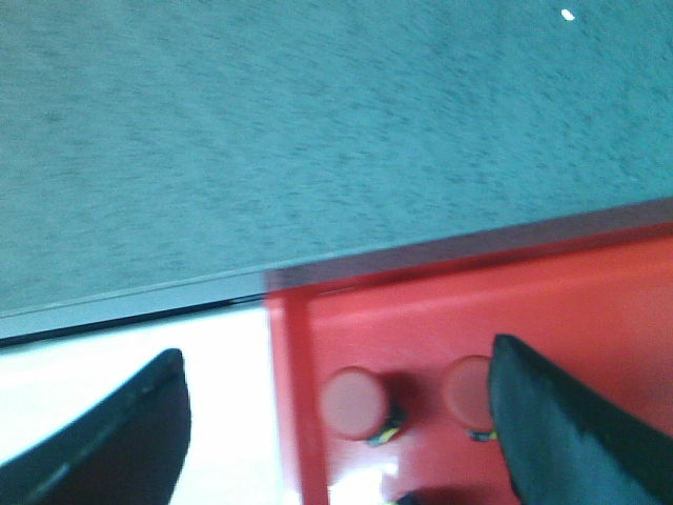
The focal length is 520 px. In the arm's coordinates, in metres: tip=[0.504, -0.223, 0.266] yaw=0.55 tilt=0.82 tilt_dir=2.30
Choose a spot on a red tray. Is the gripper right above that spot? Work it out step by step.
Red tray: pixel (592, 304)
Where the gripper would land: (421, 450)
Offset right in the picture: about 0.117 m
Offset up in the picture: about 0.083 m
Picture right, in the arm's axes = (cos(yaw), sin(yaw)) = (cos(0.55), sin(0.55)) = (0.853, 0.523)
Picture up, in the arm's axes = (-sin(yaw), cos(yaw)) = (-0.523, 0.853)
Move = offset right * picture right + offset up * picture up = 0.117 * (0.853, 0.523) + 0.083 * (-0.523, 0.853) = (0.056, 0.132) m
Goal = tip + move = (0.504, -0.223) + (0.056, 0.132) = (0.560, -0.091) m
Distance to move = sqrt(0.056^2 + 0.132^2) = 0.143 m
Lined up (within 0.02 m)? 0.143 >= 0.02, so no
